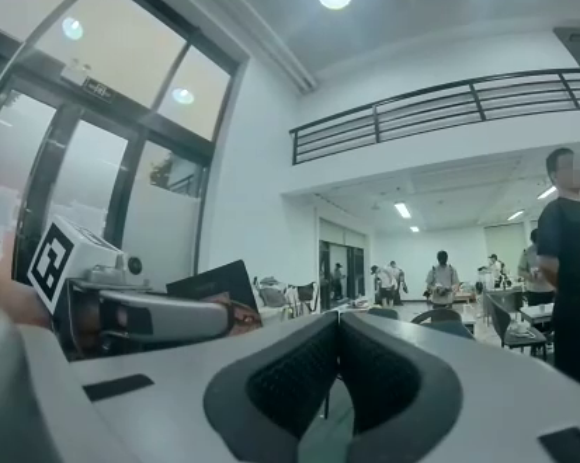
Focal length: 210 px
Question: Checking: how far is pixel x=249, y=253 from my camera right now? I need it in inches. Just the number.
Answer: 125.0

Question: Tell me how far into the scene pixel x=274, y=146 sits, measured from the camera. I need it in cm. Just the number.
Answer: 367.1

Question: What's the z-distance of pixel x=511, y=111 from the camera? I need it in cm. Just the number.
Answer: 171.6

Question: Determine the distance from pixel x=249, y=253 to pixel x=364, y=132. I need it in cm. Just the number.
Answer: 264.3

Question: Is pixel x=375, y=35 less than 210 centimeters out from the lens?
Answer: no

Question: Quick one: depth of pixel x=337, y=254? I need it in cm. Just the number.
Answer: 565.3

